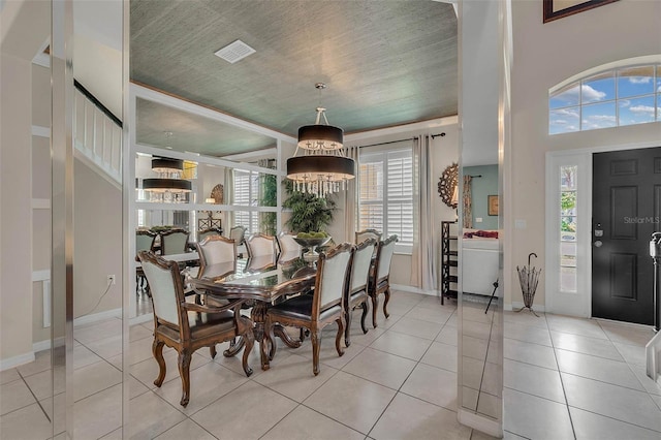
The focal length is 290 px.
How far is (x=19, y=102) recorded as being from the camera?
74.4 inches

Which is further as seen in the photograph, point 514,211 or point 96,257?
point 514,211

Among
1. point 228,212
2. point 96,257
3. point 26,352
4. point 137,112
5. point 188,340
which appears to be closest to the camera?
point 96,257

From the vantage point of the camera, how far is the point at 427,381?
2.24 metres

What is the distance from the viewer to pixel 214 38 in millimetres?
2561

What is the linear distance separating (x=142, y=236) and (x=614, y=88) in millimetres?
5939

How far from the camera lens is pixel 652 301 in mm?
3178

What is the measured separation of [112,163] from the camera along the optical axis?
1.33m

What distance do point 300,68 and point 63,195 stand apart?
2538 mm

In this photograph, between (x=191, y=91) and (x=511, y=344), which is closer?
(x=511, y=344)

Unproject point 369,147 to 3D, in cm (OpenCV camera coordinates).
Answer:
(71, -133, 532)

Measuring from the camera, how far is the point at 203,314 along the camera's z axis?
2293 millimetres

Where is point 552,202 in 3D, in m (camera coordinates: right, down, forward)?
(2.83, -0.22, 3.71)

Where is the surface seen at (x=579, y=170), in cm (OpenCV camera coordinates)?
(306, -60, 357)

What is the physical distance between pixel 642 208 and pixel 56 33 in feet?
16.6

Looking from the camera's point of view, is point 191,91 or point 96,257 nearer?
point 96,257

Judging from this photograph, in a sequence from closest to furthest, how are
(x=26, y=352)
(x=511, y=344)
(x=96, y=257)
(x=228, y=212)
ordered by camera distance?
(x=96, y=257) → (x=26, y=352) → (x=511, y=344) → (x=228, y=212)

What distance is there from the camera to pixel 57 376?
1.19 metres

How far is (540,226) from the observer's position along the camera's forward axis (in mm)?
3785

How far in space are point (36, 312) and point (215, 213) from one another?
8.01 feet

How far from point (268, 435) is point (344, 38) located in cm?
303

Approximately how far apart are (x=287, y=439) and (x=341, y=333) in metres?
1.06

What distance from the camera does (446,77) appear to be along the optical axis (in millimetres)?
3312
